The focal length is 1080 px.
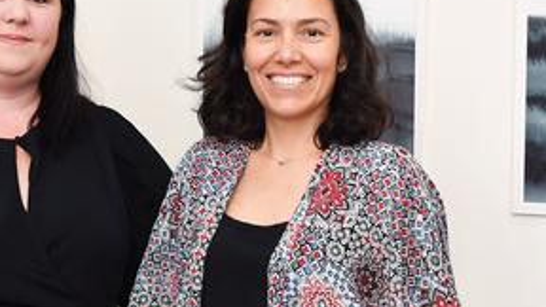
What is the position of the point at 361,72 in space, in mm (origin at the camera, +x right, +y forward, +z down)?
(129, 1596, -117)

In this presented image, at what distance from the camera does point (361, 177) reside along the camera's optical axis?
151cm

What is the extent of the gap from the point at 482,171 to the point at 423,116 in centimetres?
17

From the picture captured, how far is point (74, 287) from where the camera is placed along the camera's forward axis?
1.66 meters

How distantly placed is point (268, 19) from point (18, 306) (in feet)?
1.89

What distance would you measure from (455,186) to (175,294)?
32.4 inches

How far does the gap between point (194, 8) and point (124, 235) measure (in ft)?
3.21

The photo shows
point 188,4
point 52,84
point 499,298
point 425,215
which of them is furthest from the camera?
point 188,4

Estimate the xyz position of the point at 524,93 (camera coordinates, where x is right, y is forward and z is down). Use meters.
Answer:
(0.50, 2.16, -0.12)

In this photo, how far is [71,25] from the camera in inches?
71.2

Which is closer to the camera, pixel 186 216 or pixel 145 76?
pixel 186 216

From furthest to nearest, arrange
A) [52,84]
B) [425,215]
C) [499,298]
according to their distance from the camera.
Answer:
[499,298] > [52,84] > [425,215]

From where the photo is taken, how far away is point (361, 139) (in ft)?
5.13

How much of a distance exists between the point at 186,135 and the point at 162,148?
7 cm

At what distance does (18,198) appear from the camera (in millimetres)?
1645

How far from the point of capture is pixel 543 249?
2144mm

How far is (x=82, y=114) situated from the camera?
71.2 inches

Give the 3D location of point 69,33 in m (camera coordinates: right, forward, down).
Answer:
(-0.34, 1.81, -0.20)

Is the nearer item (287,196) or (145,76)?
(287,196)

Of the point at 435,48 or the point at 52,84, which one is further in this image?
the point at 435,48

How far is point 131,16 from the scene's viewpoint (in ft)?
8.69

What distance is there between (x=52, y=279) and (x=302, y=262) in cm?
43

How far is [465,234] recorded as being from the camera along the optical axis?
222cm
